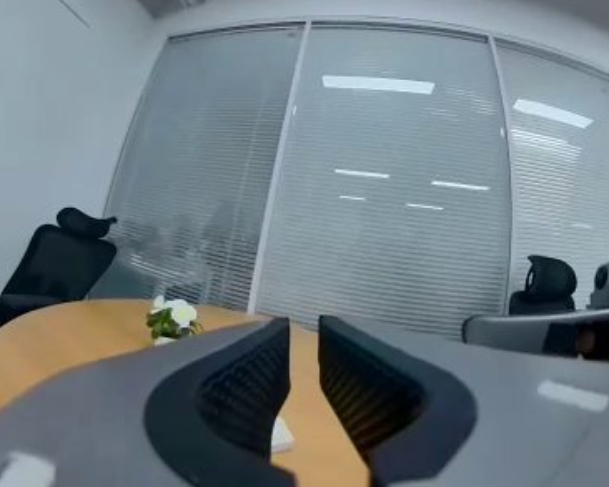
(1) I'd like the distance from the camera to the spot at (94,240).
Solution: Close to 104.1 centimeters.
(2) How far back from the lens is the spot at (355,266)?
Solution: Maybe 108.2 centimeters.
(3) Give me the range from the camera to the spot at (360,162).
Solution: The spot at (360,162) sits about 109.5 centimeters away.
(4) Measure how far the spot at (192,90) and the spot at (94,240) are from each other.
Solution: Roughly 102.7 centimeters in a straight line.
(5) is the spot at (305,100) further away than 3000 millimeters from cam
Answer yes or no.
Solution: no
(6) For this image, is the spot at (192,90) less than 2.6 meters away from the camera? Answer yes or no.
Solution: yes
